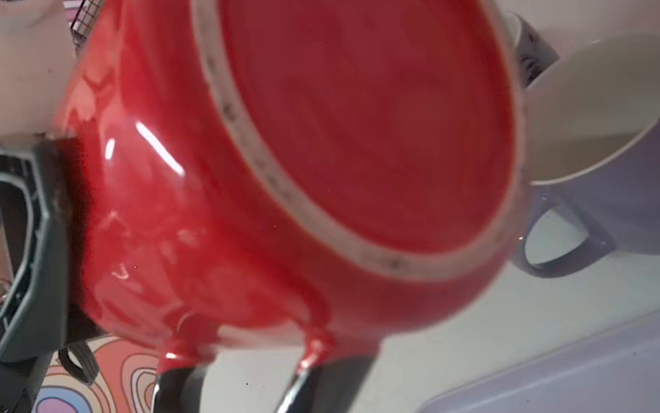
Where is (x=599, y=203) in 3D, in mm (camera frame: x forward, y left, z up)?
(298, -127, 1)

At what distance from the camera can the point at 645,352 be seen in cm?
30.9

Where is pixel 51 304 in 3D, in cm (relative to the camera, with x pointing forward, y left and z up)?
(10.0, 6.7, -2.2)

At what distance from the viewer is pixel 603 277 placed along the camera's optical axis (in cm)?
34.9

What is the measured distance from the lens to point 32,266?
95mm

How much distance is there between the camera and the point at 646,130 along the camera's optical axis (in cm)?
27.2

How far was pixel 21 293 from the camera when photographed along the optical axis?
0.10 meters

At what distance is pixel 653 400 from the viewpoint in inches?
11.60

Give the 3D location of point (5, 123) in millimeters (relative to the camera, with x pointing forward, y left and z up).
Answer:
(147, 116, 29)

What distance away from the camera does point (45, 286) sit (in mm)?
92

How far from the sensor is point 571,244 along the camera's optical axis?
0.38 metres

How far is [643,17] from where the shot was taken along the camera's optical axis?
1.444 ft
